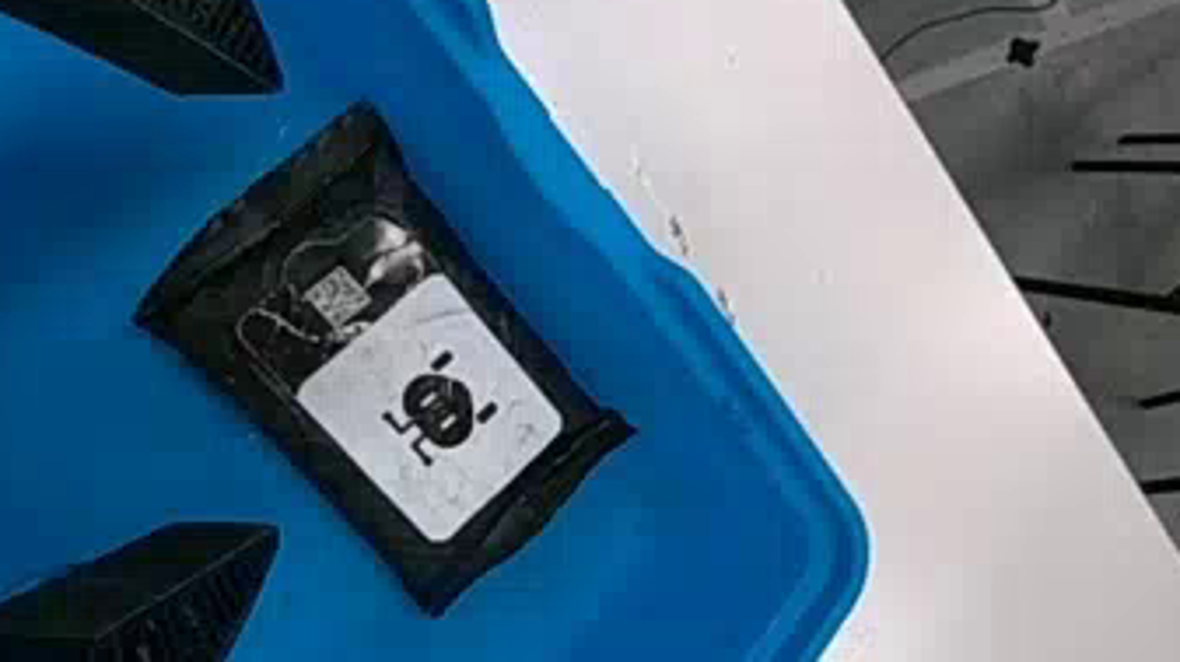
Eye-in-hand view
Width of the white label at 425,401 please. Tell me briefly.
Approximately 2.2 inches.

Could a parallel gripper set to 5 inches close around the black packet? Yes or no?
Yes.

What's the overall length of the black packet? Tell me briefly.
5.4 inches or so.

